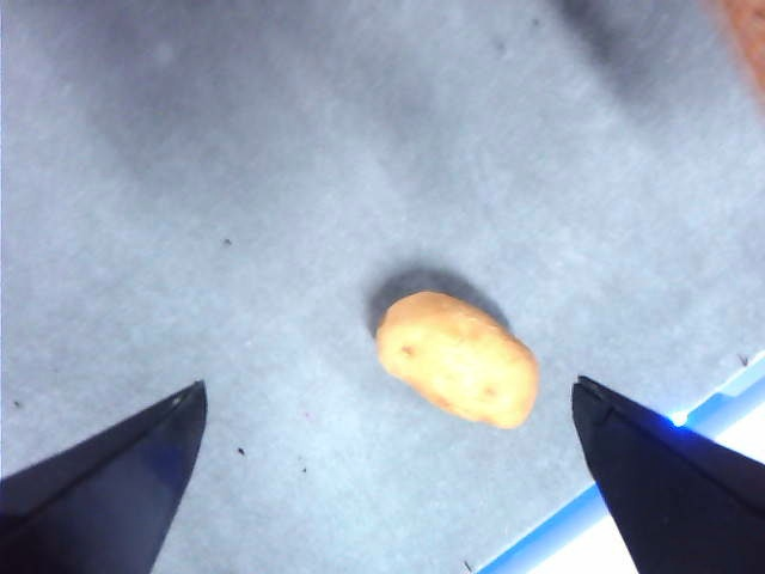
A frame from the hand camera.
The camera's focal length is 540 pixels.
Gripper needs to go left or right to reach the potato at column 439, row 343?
right
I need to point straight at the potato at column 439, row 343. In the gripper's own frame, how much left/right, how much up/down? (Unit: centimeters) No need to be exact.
right: 2 / down: 5
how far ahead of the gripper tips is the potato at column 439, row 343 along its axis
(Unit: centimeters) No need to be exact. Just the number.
13
